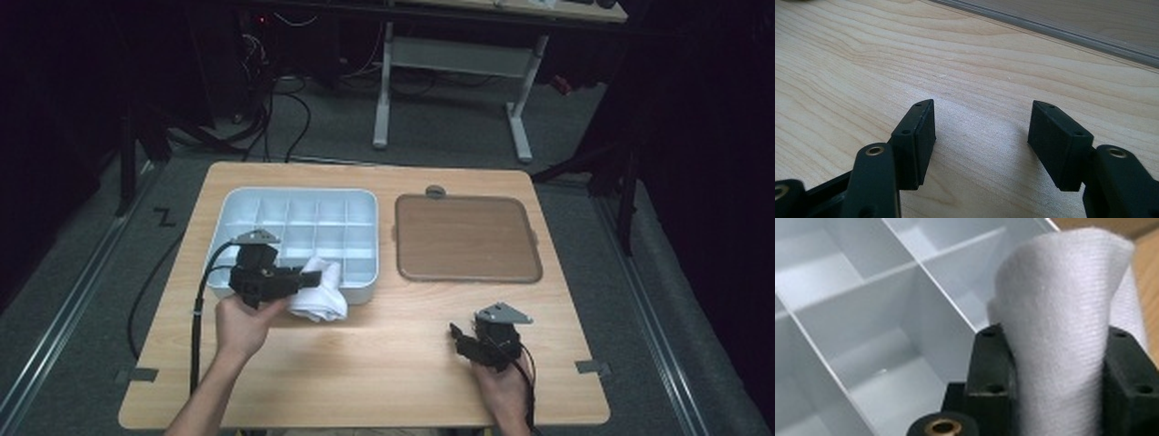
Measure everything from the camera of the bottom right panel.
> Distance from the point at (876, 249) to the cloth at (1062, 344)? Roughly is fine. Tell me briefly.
Estimated: 21 cm.
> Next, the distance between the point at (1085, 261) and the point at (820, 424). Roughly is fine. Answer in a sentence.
They're about 20 cm apart.
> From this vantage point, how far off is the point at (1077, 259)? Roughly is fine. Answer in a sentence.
The camera is 9 cm from the point at (1077, 259).
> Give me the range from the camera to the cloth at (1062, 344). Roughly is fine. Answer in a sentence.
The cloth at (1062, 344) sits about 9 cm away.
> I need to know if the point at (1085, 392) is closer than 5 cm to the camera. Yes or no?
no
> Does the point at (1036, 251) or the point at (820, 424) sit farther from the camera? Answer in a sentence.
The more distant is the point at (820, 424).
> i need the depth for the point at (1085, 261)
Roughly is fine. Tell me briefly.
Around 9 cm.
